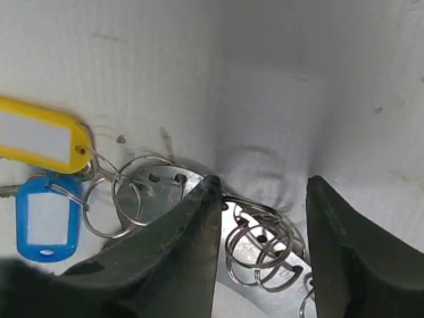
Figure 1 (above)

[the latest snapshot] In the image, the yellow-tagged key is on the left.
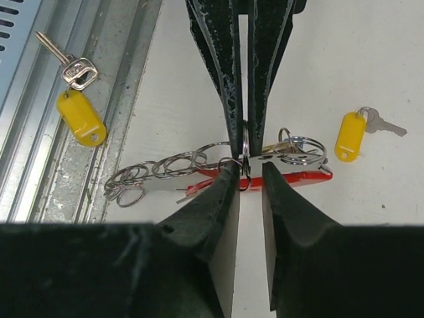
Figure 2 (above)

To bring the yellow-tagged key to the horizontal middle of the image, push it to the right.
